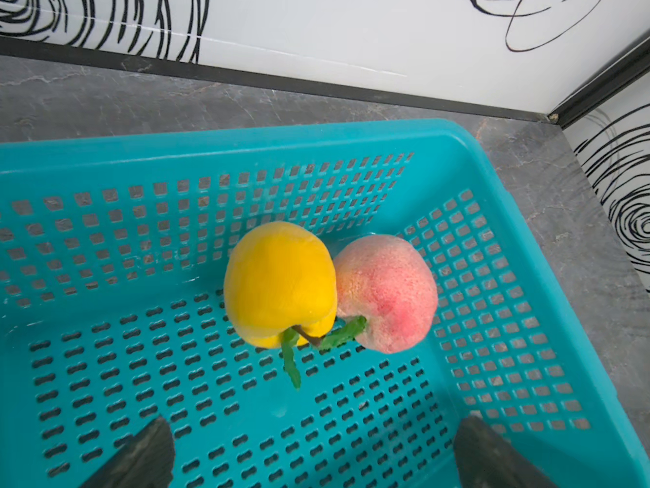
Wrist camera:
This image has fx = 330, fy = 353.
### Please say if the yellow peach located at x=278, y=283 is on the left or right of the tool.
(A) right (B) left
B

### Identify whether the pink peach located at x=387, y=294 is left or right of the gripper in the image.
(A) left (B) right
B

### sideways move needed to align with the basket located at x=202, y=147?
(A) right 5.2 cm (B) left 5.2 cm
B

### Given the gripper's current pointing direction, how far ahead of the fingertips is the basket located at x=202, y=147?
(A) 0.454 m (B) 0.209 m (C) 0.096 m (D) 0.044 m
C

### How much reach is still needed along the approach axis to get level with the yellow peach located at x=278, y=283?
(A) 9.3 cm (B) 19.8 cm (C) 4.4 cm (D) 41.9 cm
A

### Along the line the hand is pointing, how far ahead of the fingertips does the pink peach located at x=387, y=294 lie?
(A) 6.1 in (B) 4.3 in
B

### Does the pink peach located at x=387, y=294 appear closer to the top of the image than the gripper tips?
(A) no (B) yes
B

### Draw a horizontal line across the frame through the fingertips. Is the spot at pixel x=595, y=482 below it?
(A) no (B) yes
B

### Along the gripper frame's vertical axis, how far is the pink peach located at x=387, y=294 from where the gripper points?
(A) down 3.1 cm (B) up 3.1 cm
A

